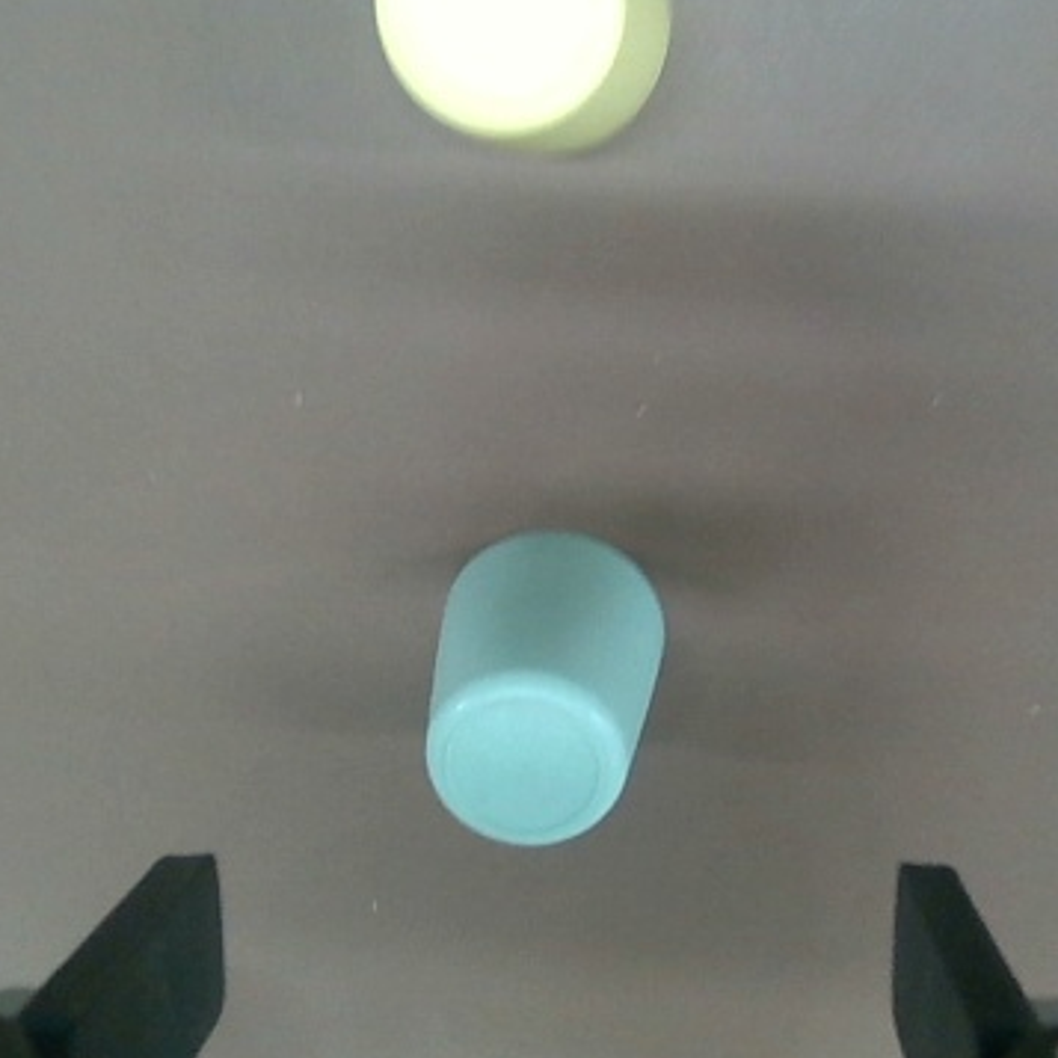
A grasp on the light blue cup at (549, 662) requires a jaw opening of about 6.4 centimeters.
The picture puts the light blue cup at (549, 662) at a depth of 31.8 centimeters.
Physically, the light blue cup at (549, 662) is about 10.0 centimeters in length.
